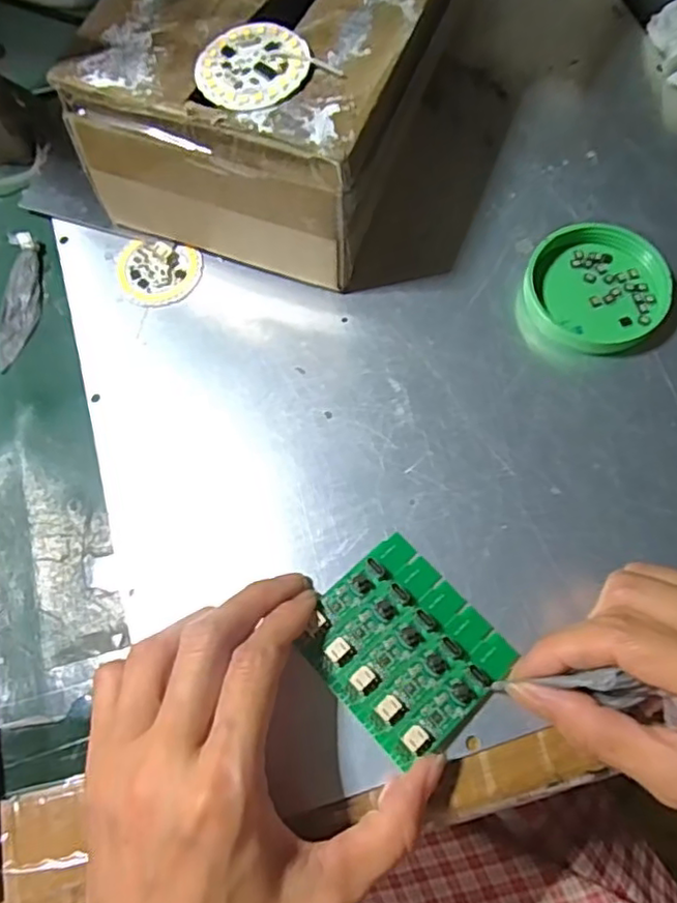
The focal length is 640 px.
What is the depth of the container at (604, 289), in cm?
30.0
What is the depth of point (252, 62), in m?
0.250
